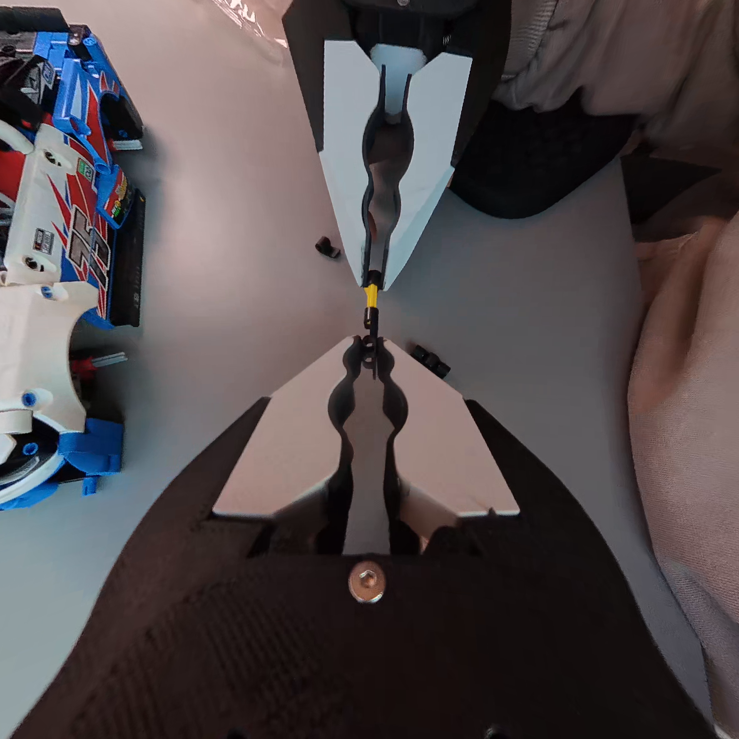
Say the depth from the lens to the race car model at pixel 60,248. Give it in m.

Approximately 0.147 meters

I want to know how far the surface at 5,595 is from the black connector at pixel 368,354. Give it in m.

Approximately 0.188 meters

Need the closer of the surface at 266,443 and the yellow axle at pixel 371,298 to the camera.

The surface at 266,443

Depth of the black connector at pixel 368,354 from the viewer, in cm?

Approximately 14.6 centimeters

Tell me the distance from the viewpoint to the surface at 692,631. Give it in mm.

Approximately 151 millimeters

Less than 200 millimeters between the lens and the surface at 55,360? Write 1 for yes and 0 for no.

1

